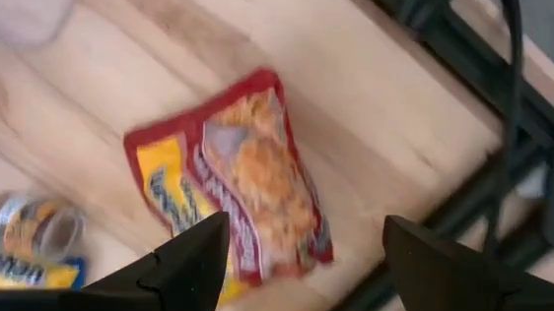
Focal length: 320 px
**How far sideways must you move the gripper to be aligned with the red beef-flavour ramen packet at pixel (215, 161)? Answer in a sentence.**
Taken left-right from the claw, the red beef-flavour ramen packet at pixel (215, 161) is located 1.9 inches left.

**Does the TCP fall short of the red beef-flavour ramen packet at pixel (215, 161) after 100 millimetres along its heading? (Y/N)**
N.

